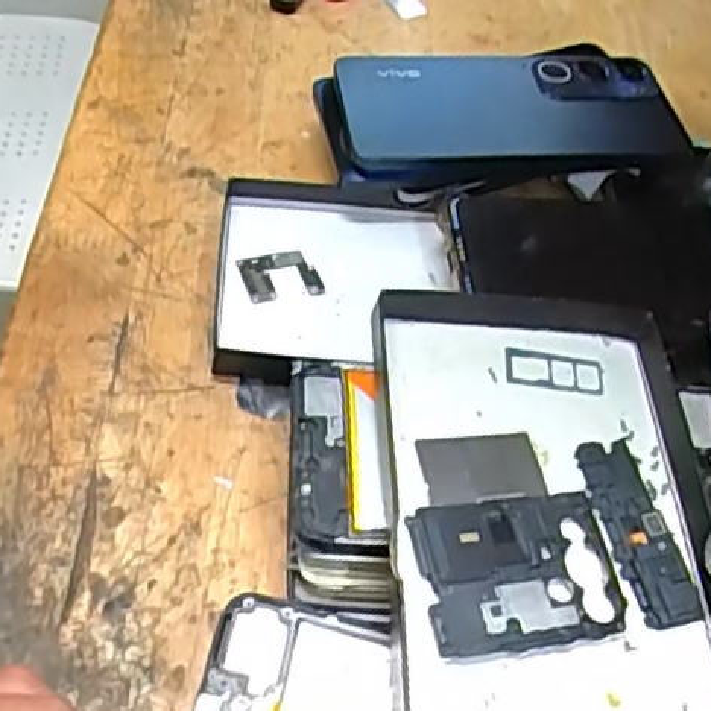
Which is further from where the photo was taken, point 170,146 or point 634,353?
point 170,146

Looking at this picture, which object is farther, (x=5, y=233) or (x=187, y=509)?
(x=5, y=233)

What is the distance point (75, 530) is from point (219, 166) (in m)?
0.195

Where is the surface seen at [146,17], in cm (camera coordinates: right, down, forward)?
(-11.5, -18.6, 50.6)

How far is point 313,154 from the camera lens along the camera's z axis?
45.6cm

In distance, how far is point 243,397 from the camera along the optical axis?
372mm

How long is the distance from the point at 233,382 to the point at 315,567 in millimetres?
88

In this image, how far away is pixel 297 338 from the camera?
392mm

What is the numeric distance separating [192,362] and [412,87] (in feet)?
0.560

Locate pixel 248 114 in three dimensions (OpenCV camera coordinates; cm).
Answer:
(-5.4, -12.2, 47.0)

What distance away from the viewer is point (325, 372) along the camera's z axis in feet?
1.164

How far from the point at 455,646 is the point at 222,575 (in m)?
0.085

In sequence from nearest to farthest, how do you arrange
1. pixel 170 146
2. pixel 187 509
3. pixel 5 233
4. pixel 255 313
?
pixel 187 509 → pixel 255 313 → pixel 170 146 → pixel 5 233

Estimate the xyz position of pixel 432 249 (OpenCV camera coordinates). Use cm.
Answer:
(3.4, -4.8, 42.3)

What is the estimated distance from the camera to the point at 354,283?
41.2 centimetres

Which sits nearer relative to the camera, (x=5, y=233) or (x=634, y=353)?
(x=634, y=353)

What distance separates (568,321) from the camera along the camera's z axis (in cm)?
36.2

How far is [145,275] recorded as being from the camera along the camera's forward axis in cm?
40.2

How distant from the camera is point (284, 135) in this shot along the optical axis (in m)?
0.466

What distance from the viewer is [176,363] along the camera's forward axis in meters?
0.377

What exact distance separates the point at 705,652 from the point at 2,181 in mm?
688

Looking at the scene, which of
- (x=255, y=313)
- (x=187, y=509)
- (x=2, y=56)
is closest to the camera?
(x=187, y=509)

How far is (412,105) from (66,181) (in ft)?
0.540
